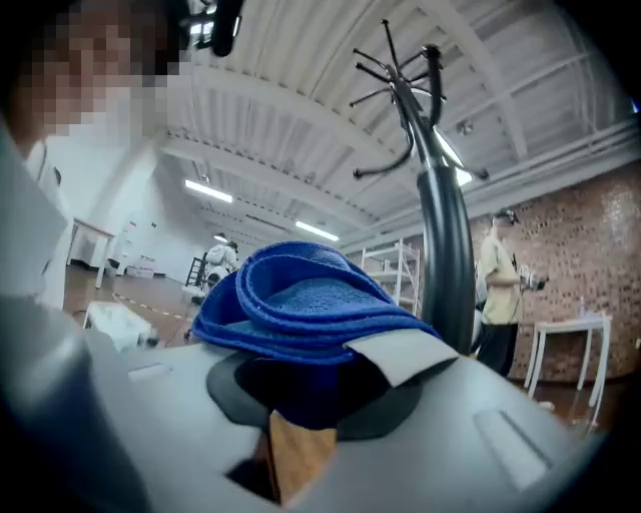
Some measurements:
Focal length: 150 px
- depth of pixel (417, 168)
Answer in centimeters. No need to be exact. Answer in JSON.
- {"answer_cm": 191}
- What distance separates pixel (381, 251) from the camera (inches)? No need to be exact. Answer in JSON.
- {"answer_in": 105}
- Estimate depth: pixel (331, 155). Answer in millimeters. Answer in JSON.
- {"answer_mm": 2152}
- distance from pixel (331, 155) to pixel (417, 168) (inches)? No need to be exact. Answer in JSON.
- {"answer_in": 54}
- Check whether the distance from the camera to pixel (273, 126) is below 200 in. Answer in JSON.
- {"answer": true}
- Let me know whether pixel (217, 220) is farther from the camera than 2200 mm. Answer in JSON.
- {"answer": true}
